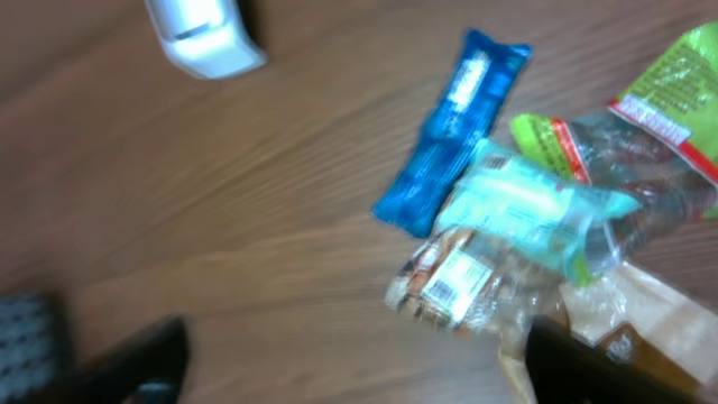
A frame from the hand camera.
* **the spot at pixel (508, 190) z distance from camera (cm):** 27.7
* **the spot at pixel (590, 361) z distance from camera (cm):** 6.8
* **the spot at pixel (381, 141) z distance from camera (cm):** 38.1
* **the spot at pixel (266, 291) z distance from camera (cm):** 43.9
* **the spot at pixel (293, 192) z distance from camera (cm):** 42.5
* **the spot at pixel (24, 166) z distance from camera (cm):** 66.0
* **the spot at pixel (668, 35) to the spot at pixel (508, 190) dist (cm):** 17.9
